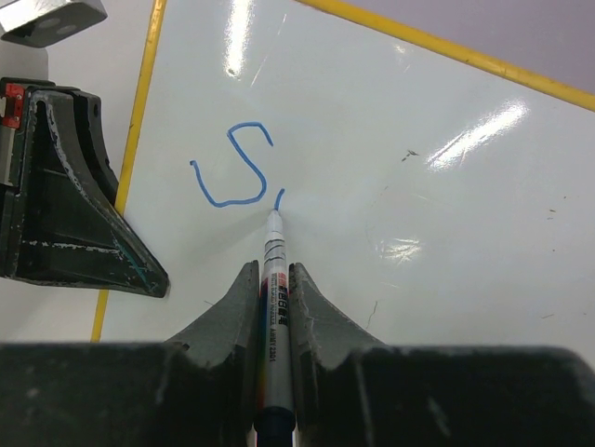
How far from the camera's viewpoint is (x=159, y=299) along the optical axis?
0.239 metres

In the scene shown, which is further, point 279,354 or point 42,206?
point 42,206

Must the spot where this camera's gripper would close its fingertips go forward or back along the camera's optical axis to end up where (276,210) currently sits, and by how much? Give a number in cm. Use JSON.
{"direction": "forward", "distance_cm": 5.8}

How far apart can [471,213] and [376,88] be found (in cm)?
7.8

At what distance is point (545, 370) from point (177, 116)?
0.192 m

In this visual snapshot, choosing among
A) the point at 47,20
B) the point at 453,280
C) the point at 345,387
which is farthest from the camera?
the point at 453,280

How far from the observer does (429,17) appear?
503 millimetres

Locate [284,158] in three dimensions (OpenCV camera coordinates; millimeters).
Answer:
(-7, -32, 200)

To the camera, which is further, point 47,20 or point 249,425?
point 47,20

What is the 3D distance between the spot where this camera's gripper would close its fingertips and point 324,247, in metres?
0.072

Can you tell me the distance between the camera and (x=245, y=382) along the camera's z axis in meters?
0.074

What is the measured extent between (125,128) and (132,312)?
0.249 m

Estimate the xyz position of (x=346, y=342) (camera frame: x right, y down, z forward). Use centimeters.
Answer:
(0.9, 2.3, 7.8)

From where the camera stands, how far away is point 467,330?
23.3 centimetres

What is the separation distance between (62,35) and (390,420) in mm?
238

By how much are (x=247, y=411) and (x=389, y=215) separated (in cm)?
14.6

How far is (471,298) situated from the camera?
0.223 metres

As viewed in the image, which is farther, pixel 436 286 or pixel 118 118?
pixel 118 118

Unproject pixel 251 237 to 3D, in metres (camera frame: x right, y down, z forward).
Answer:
(-0.025, 0.008, 0.219)

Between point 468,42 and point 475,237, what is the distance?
1.292 feet

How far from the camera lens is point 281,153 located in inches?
7.83

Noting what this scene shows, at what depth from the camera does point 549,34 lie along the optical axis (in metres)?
0.459

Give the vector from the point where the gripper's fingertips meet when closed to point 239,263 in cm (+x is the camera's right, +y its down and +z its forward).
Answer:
(-2.5, 0.5, 7.7)

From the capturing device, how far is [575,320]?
22.2 centimetres

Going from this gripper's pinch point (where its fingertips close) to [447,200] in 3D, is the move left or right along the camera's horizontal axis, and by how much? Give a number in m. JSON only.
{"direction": "right", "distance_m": 0.082}

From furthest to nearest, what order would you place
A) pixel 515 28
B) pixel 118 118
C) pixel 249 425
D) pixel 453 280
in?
pixel 515 28 → pixel 118 118 → pixel 453 280 → pixel 249 425

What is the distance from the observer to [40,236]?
0.654ft
